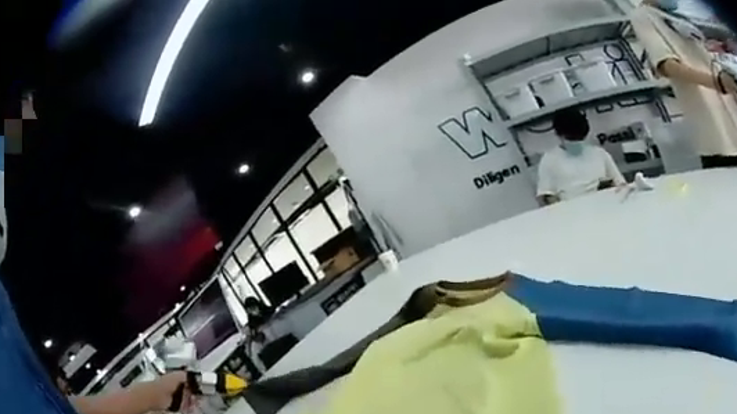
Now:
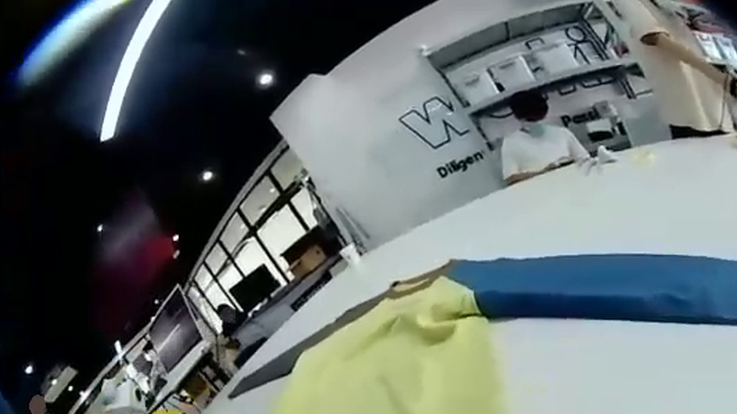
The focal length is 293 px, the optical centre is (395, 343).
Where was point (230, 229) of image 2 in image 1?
[262, 222]
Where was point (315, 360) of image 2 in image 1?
[368, 363]
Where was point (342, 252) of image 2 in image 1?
[381, 257]
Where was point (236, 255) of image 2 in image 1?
[265, 249]
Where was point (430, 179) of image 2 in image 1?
[466, 189]
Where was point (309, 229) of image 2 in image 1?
[342, 229]
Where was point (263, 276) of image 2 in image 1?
[294, 272]
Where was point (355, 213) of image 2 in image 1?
[390, 218]
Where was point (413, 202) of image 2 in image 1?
[448, 211]
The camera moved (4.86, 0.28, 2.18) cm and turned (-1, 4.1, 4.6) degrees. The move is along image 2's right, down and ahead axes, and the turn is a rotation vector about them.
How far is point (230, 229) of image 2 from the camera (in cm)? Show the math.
In image 1: (262, 222)
Lens distortion: too large to triangulate
Depth by eye: about 432.0 cm
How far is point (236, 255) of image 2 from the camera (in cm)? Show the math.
In image 1: (265, 249)
Lens distortion: too large to triangulate
Depth by eye: about 462.7 cm
